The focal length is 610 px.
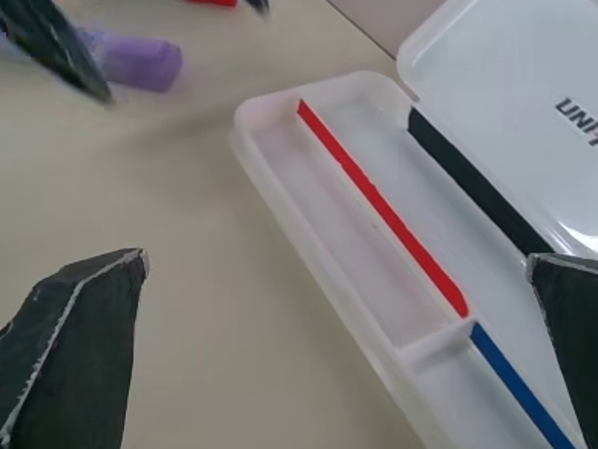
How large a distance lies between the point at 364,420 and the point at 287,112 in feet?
0.472

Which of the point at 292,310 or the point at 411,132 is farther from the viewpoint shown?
the point at 411,132

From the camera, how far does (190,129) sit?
0.282 meters

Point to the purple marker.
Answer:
(98,55)

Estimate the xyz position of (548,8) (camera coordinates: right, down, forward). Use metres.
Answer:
(0.108, -0.093, 0.259)

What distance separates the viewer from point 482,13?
27.4 centimetres

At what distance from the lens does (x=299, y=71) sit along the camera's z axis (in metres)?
0.321

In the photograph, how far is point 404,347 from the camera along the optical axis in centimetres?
21.6

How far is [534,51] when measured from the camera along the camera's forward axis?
256 mm

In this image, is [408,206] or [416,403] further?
[408,206]

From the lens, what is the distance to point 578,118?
23.8 centimetres

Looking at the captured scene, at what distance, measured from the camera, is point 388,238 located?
24.6cm

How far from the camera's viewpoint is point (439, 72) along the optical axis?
276 millimetres

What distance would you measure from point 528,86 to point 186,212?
15.1 cm

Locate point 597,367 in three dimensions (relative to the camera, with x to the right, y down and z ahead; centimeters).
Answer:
(4.1, 1.9, 8.4)

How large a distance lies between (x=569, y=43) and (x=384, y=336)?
145 mm

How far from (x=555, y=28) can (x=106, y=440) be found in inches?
9.69

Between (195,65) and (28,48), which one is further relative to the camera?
(195,65)
